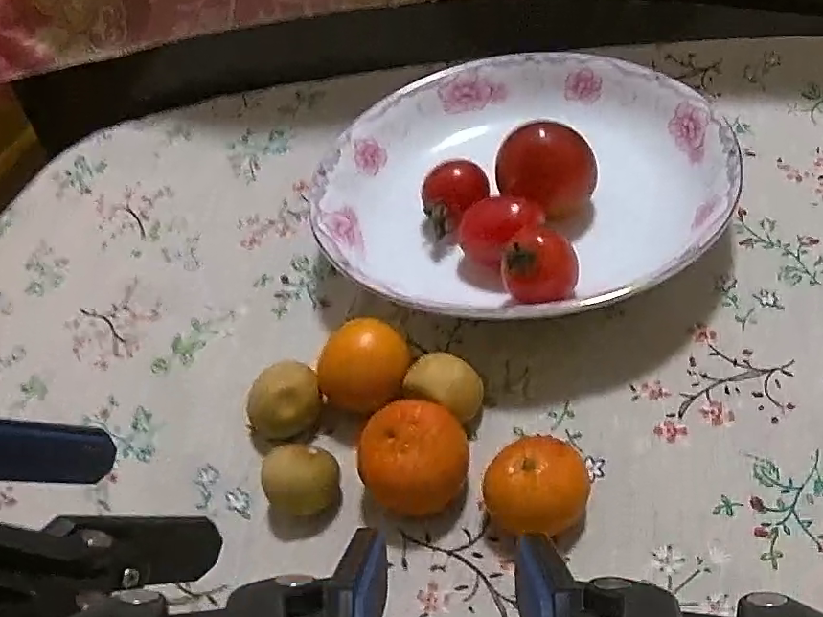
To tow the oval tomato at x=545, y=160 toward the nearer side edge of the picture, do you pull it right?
Yes
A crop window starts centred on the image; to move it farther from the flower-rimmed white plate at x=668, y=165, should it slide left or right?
Left
